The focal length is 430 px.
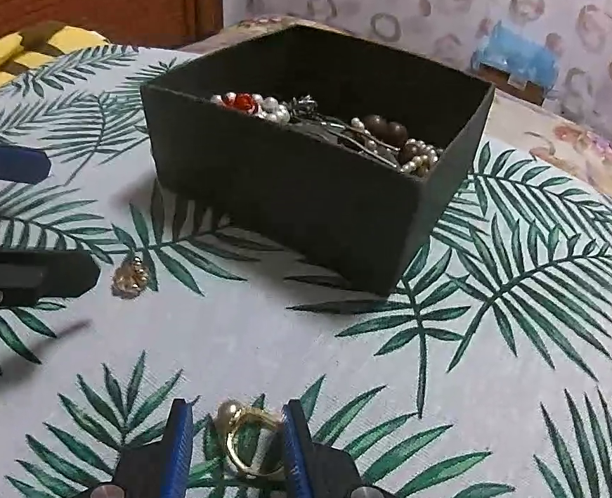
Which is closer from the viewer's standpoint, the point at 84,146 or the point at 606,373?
the point at 606,373

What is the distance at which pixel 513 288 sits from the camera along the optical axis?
180mm

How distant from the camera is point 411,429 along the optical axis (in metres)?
0.130

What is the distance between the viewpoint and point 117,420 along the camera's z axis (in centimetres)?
12.1

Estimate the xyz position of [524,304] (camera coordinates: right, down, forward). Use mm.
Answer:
(97, 21, 173)

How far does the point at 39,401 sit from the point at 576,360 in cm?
21.1

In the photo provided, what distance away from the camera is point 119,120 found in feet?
0.860

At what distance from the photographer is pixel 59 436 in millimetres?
113

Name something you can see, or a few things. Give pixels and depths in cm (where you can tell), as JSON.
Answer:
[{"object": "gold ring", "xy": [250, 442]}, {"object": "black box", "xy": [313, 164], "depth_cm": 14.7}, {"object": "table", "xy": [556, 382], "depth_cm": 14.6}]

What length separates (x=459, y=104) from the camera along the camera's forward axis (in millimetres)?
220

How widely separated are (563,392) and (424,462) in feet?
0.229

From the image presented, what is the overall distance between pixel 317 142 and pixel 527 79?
1874 mm

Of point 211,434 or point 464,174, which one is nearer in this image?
point 211,434

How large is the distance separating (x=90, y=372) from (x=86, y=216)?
0.088m

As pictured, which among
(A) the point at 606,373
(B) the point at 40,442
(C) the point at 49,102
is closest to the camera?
(B) the point at 40,442

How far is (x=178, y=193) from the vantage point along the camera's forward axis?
205mm

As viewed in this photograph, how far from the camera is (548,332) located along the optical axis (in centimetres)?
16.3

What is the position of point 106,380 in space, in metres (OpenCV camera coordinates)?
(-0.067, 0.044, 0.130)
